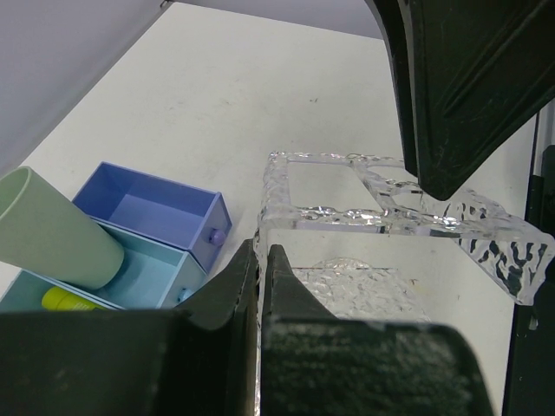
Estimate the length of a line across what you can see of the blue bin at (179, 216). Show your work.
Physical size ≈ 18.1 cm
Opposite edges: (92, 174), (225, 238)
Size in pixels = √((225 - 92)² + (238 - 174)²) = 148 px
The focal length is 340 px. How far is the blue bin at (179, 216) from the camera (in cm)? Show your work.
Distance = focal length × physical size / size in pixels = 340 × 18.1 / 148 = 41.6 cm
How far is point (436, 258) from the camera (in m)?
0.40
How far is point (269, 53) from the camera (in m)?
0.60
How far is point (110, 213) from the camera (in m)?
0.46
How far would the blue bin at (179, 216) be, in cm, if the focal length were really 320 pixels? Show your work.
Distance = focal length × physical size / size in pixels = 320 × 18.1 / 148 = 39.1 cm
